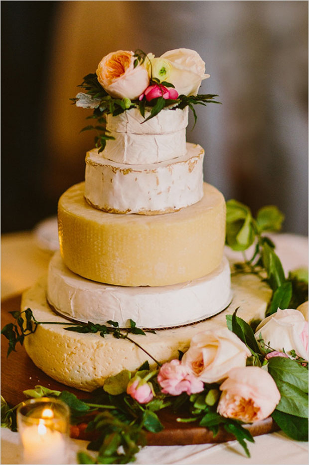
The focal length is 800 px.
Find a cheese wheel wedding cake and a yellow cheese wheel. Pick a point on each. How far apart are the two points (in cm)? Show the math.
Cheese wheel wedding cake: at (133, 228), depth ≈ 96.0 cm
Yellow cheese wheel: at (142, 241), depth ≈ 96.4 cm
Difference across the image ≈ 1.8 cm
Depth difference = 96.4 - 96.0 = 0.4 cm
Straight-line distance = √(difference across the image² + depth difference²) = √(1.8² + 0.4²) = 1.8 cm
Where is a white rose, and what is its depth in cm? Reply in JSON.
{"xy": [215, 354], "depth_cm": 91.8}
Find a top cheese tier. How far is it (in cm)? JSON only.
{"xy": [146, 136], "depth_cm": 97.4}
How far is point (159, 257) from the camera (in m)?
0.973
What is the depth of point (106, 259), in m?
0.980
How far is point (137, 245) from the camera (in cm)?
96.6
